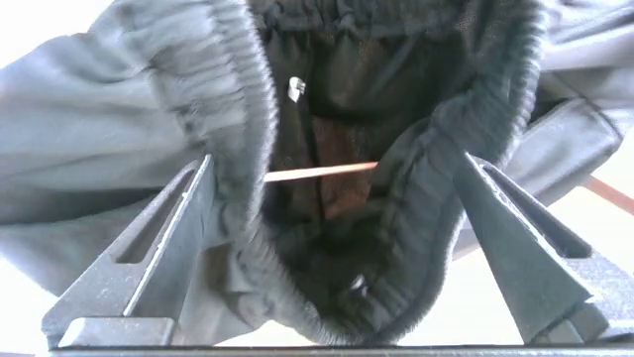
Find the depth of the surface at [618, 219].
131 cm
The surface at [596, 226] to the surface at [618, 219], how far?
11 cm
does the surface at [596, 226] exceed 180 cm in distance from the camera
no
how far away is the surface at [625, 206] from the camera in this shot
132 cm
